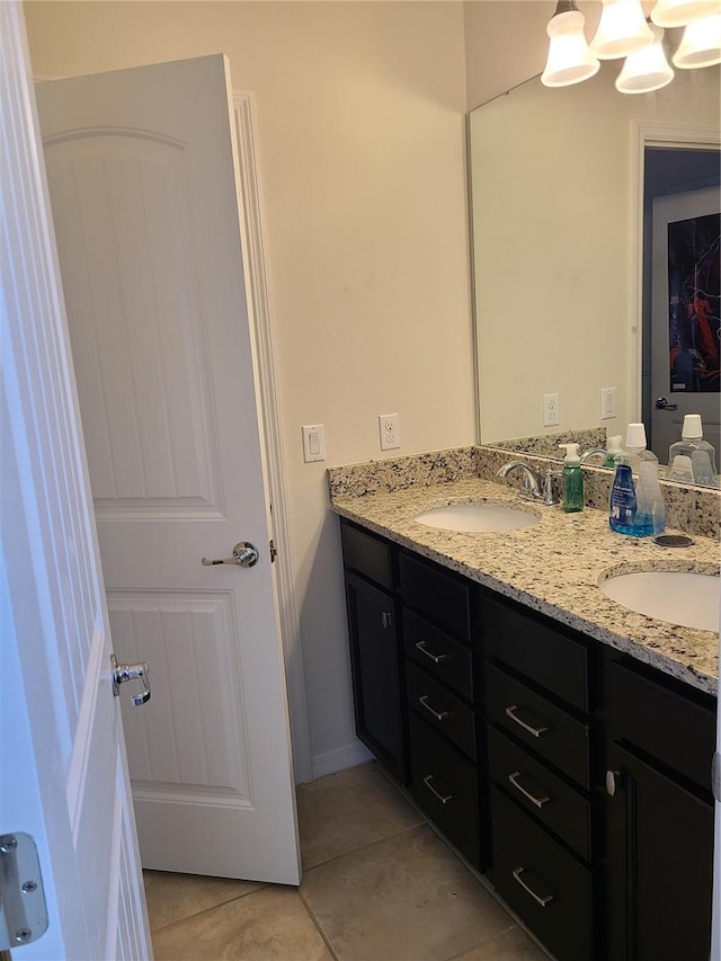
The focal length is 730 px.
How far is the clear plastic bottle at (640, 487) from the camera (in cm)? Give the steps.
Edge pixels: (637, 423), (636, 537)
True span ≈ 27.4 cm
Apparent span = √((637 - 636)² + (537 - 423)²) = 114 px
Distance = focal length × true span / apparent span = 730 × 27.4 / 114 = 175.5 cm
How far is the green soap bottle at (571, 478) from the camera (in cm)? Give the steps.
Edge pixels: (572, 444), (572, 512)
True span ≈ 18.8 cm
Apparent span = 512 - 444 = 68 px
Distance = focal length × true span / apparent span = 730 × 18.8 / 68 = 201.8 cm
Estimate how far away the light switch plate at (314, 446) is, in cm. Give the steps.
Edge pixels: (312, 425), (314, 462)
True span ≈ 11.6 cm
Apparent span = √((314 - 312)² + (462 - 425)²) = 37 px
Distance = focal length × true span / apparent span = 730 × 11.6 / 37 = 228.9 cm
